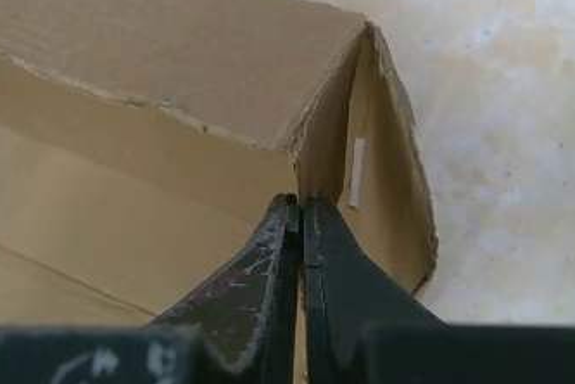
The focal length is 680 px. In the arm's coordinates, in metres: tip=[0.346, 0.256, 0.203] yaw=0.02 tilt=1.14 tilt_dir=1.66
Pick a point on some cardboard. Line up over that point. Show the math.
Cardboard: at (40, 184)
Where the gripper would land: (361, 267)
Offset right in the picture ~ -0.169 m
Offset up in the picture ~ 0.044 m
Picture right, in the arm's axes = (cos(yaw), sin(yaw)) = (cos(0.02), sin(0.02)) = (1.000, 0.020)
Picture up, in the arm's axes = (-sin(yaw), cos(yaw)) = (-0.020, 1.000)
Move = offset right * picture right + offset up * picture up = -0.169 * (1.000, 0.020) + 0.044 * (-0.020, 1.000) = (-0.170, 0.041) m
Goal = tip + move = (0.346, 0.256) + (-0.170, 0.041) = (0.176, 0.297) m
Distance to move = sqrt((-0.170)**2 + 0.041**2) = 0.175 m
Lined up before moving (within 0.02 m)? 0.175 >= 0.02, so no
